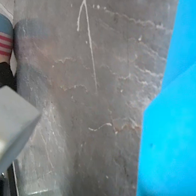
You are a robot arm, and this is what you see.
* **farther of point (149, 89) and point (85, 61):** point (85, 61)
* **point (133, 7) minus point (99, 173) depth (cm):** -3.3
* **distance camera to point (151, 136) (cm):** 9.8
